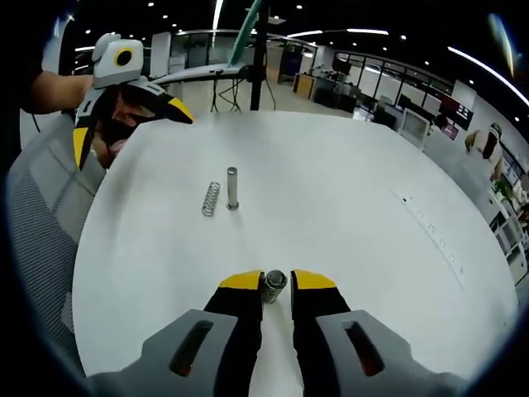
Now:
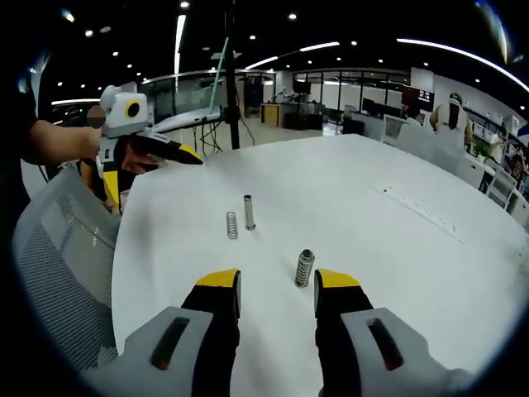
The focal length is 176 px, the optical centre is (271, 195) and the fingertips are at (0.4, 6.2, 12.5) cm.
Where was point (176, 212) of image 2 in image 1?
[160, 170]
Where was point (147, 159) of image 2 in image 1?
[138, 110]
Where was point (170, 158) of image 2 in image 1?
[159, 112]
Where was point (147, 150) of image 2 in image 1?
[138, 101]
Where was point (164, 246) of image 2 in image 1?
[137, 208]
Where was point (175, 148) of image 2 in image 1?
[165, 102]
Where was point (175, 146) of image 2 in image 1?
[165, 100]
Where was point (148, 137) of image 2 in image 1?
[140, 87]
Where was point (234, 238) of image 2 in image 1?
[210, 215]
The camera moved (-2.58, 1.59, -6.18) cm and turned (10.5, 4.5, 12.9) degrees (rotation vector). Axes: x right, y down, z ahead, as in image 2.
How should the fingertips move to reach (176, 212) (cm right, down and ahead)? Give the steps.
Match in image 1: (160, 170)
Lens distortion: too large to triangulate
Depth by eye ~ 31.0 cm
Right of the camera ~ -18.8 cm
Down from the camera ~ 3.4 cm
From the fingertips = (right, down, depth) - fingertips = (-18.8, 3.4, 31.0) - (0.4, 6.2, 12.5) = (-19.2, -2.8, 18.5) cm
Would closing now pinch that exact spot? no
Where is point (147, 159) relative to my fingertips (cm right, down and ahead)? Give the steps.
Match in image 1: (138, 110)
Lens distortion: too large to triangulate
Depth by eye ~ 23.2 cm
Right of the camera ~ -20.4 cm
Down from the camera ~ -5.9 cm
From the fingertips = (right, down, depth) - fingertips = (-20.4, -5.9, 23.2) - (0.4, 6.2, 12.5) = (-20.8, -12.1, 10.7) cm
Would closing now pinch that exact spot? no
